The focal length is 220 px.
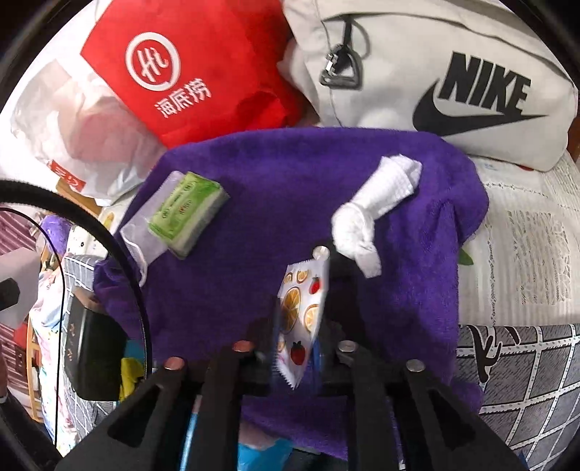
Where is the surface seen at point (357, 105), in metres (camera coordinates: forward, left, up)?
(0.146, -0.049, 0.111)

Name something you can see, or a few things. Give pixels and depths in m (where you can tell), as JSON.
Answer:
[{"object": "red Hi bag", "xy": [188, 72], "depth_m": 0.160}, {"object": "purple towel", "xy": [283, 202], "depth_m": 0.182}, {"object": "green tissue pack", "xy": [187, 213], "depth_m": 0.182}, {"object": "grey mesh drawstring pouch", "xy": [140, 228]}, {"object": "fruit-print sachet", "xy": [299, 312], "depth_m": 0.106}, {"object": "grey Nike bag", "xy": [452, 72]}]

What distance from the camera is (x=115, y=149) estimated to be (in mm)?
247

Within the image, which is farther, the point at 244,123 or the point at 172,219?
the point at 244,123

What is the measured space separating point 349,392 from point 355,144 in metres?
0.166

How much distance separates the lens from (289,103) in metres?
0.201

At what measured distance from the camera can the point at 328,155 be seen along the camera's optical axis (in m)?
0.175

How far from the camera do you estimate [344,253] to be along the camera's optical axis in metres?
0.138

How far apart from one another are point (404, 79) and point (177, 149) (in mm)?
267

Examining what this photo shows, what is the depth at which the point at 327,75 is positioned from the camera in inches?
5.41

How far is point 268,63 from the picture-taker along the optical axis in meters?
0.162

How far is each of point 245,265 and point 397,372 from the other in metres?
0.130

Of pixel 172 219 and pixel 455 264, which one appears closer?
pixel 455 264

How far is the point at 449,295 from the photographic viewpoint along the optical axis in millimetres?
89

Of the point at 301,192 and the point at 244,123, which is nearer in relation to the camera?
the point at 301,192

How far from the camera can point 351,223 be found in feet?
0.445

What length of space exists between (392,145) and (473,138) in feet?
0.254

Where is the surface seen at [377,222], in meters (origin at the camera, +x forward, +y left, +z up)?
(0.146, -0.057, 0.017)
